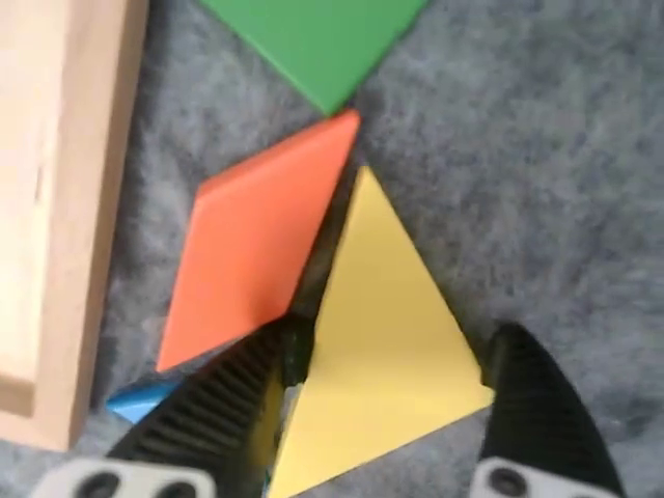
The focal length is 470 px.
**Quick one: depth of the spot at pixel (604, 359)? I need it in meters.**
From where the picture was taken, the spot at pixel (604, 359) is about 0.122 m away.

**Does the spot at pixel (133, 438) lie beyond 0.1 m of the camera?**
No.

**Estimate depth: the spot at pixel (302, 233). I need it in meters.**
The spot at pixel (302, 233) sits 0.102 m from the camera.

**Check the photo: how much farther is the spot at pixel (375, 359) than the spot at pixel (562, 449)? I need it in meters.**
The depth of the spot at pixel (375, 359) exceeds that of the spot at pixel (562, 449) by 0.036 m.

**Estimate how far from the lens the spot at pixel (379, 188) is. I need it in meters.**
The z-distance from the camera to the spot at pixel (379, 188) is 0.101 m.

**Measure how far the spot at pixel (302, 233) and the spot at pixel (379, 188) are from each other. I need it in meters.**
The spot at pixel (302, 233) and the spot at pixel (379, 188) sit about 0.019 m from each other.

